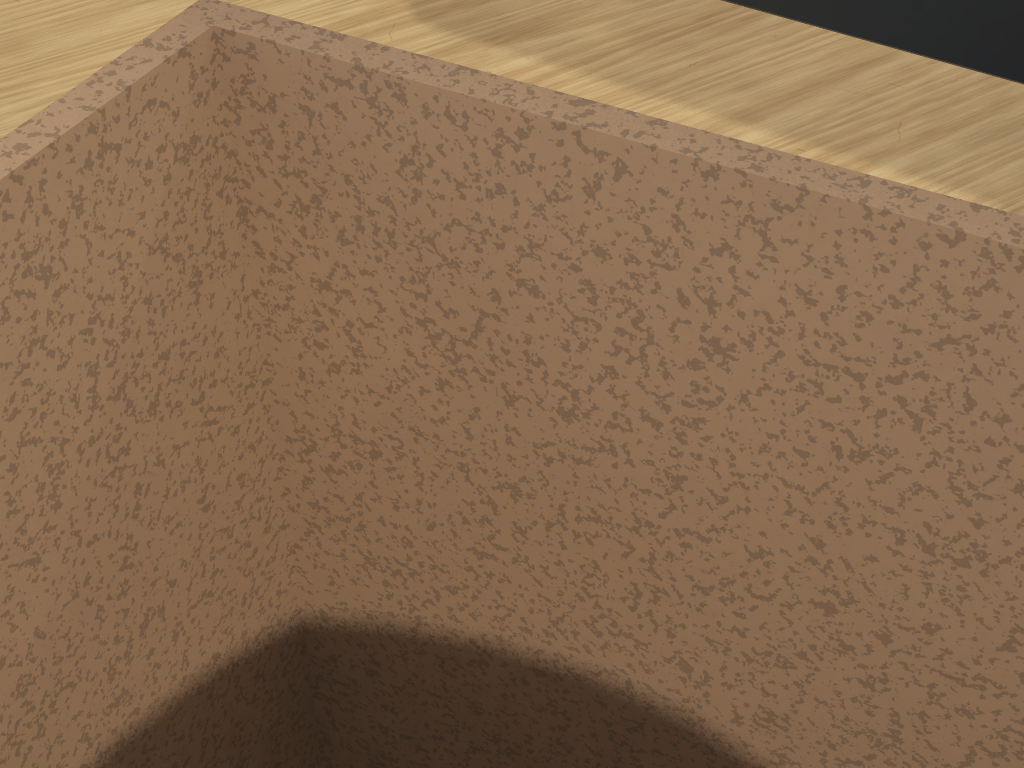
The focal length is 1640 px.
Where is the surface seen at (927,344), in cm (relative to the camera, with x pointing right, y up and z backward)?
(5.3, 0.5, -21.0)

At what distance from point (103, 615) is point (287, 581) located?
0.188 ft

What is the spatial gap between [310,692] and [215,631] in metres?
0.05

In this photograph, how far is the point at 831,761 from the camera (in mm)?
269

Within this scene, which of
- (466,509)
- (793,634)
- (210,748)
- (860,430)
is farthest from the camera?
(210,748)

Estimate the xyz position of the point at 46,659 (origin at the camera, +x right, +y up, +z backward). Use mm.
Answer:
(-71, -42, -251)

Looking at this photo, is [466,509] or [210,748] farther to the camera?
[210,748]

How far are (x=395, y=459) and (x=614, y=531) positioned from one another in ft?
0.14

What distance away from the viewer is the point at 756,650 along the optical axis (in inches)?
10.31

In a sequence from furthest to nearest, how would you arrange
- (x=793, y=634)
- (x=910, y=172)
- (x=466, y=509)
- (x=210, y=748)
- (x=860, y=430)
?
(x=910, y=172)
(x=210, y=748)
(x=466, y=509)
(x=793, y=634)
(x=860, y=430)

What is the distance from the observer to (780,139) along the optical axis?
0.62 m

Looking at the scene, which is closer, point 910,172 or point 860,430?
point 860,430

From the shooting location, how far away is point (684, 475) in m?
0.25

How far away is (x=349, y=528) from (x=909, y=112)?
1.318 feet

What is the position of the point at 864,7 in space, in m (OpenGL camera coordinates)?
(0.092, 0.098, -0.426)

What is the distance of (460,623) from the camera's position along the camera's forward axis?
0.30 metres

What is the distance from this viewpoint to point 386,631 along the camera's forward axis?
0.31 meters

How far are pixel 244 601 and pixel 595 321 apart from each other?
0.334 ft

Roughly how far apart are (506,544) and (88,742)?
0.08m

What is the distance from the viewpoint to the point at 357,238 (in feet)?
0.82

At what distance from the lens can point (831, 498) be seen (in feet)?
0.77

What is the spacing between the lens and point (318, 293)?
26.3cm

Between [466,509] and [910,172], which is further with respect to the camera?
[910,172]
